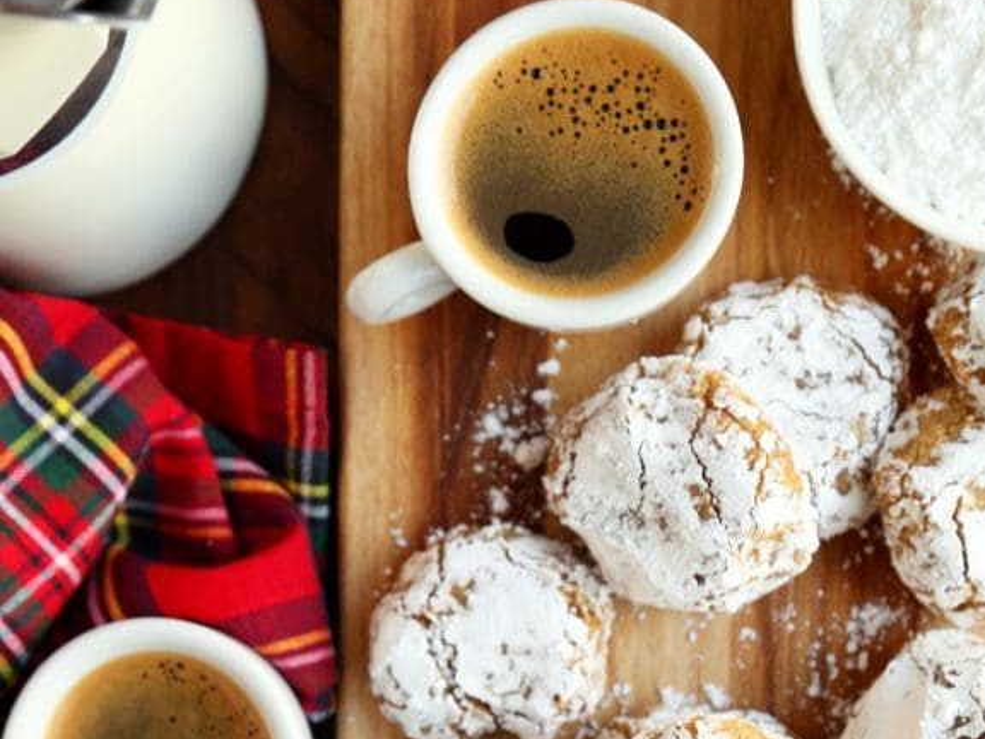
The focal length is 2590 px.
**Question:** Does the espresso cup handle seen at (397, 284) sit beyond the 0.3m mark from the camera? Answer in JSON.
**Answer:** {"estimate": true}

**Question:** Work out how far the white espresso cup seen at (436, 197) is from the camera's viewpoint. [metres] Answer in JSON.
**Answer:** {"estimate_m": 0.504}

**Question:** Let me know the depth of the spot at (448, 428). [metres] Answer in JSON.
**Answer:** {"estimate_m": 0.533}

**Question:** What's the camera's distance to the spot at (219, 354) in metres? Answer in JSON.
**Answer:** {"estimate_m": 0.531}

